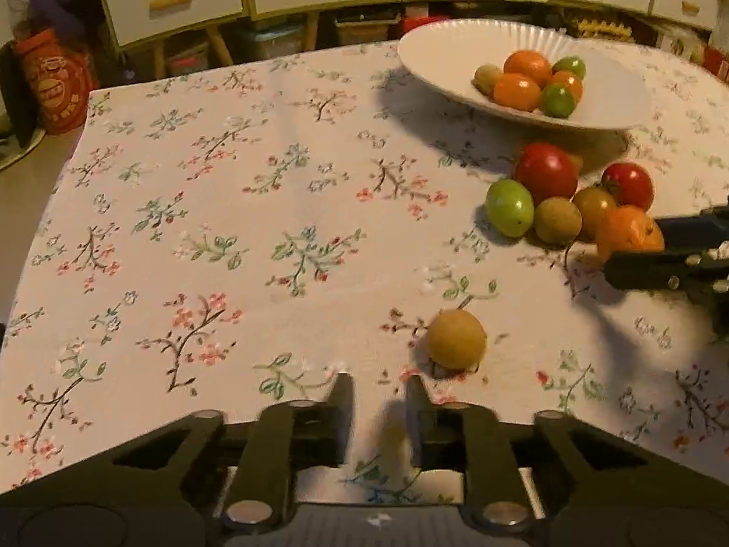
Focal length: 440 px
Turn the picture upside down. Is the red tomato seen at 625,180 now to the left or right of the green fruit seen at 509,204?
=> left
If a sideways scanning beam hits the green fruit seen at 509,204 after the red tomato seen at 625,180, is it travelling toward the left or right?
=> left
